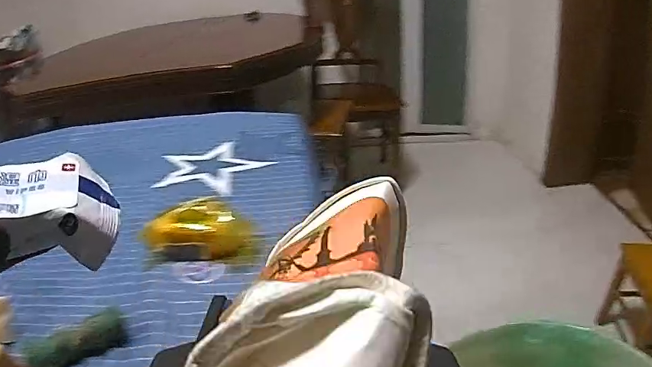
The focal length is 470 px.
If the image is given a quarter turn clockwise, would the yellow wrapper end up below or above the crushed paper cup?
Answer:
above
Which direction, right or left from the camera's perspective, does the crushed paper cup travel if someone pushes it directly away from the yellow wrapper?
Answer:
right
